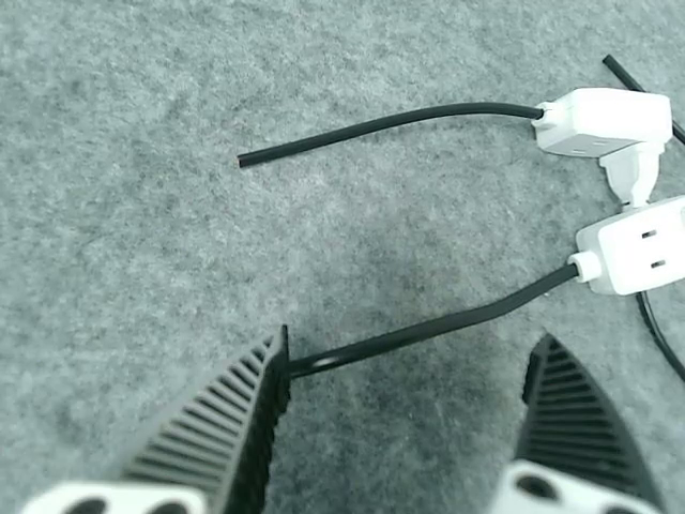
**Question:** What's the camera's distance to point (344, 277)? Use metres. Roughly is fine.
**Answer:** I'd say 0.17 m.

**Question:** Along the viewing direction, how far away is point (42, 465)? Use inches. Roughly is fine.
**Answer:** 5 in or so.

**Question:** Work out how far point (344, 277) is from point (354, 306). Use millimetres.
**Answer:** It's about 11 mm.

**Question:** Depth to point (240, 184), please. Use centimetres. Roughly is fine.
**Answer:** Maybe 16 cm.

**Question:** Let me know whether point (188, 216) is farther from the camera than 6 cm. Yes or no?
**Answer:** yes

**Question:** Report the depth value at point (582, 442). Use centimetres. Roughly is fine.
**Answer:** The depth is 8 cm.

